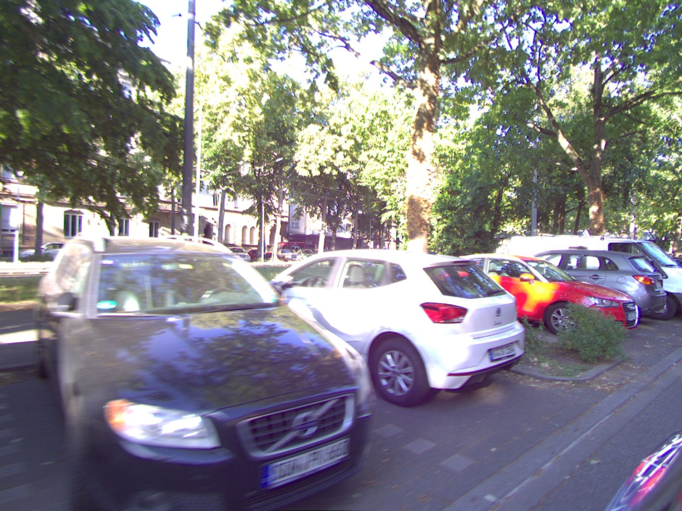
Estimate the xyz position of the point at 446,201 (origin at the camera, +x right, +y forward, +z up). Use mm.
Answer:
(6857, 27927, 3400)

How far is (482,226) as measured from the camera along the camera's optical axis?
23979 mm

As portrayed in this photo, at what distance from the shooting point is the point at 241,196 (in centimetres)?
4442

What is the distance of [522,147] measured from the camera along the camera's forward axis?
68.5 ft

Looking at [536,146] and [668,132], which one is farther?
[536,146]

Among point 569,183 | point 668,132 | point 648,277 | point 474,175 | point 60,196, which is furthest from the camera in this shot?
point 569,183

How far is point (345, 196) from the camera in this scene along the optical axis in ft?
145

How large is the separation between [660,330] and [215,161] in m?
25.2

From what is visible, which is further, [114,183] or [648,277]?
[114,183]

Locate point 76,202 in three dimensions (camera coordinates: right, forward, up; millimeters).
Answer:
(-7116, 10987, 1368)

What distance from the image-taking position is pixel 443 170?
31.0 metres

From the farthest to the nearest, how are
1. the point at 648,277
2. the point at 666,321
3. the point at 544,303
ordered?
the point at 666,321 → the point at 648,277 → the point at 544,303

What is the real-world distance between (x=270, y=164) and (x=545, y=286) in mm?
31325

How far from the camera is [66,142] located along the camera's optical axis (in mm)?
10328

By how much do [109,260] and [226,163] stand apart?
25898 millimetres

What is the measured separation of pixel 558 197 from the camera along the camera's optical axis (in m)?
27.4

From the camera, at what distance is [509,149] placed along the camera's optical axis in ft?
58.6

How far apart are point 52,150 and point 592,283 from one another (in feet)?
38.0

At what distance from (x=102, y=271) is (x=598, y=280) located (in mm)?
8313

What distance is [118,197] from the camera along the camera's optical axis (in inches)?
438

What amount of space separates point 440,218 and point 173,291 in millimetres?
28494

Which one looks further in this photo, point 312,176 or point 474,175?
point 312,176

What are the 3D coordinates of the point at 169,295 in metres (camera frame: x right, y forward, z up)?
(-1.27, 3.05, -0.28)
